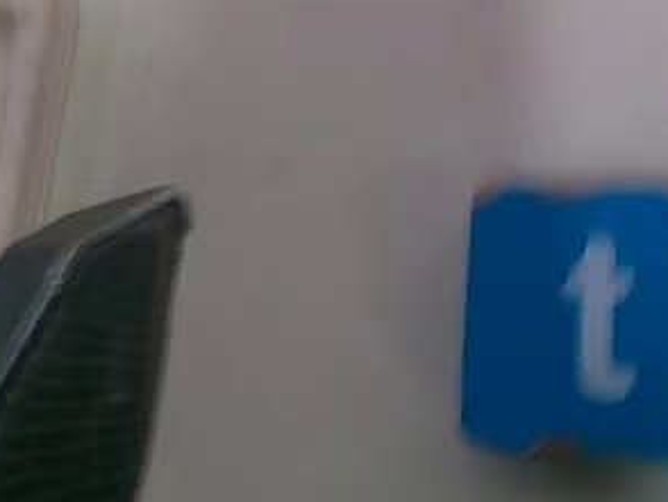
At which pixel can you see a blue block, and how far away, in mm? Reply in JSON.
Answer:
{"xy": [598, 321], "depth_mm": 97}

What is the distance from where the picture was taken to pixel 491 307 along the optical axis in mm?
101

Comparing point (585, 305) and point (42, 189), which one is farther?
point (42, 189)

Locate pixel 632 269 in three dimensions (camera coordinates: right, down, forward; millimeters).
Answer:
(33, 2, 97)

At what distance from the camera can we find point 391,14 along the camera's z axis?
11.9 cm

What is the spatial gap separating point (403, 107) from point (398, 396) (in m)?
0.04

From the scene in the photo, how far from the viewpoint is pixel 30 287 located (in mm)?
72

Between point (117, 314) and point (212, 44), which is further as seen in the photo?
point (212, 44)

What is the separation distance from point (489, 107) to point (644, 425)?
4.3 cm

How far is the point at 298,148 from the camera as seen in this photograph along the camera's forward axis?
11.8cm

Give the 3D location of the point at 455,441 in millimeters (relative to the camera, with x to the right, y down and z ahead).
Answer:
(14, 22, 108)

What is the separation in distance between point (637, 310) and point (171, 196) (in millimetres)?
51

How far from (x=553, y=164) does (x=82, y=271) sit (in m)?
0.06

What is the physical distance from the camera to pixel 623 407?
0.10 metres

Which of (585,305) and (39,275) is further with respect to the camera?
(585,305)

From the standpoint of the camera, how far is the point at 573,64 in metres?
0.11

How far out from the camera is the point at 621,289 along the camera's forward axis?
96mm

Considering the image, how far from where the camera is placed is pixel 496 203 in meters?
0.10
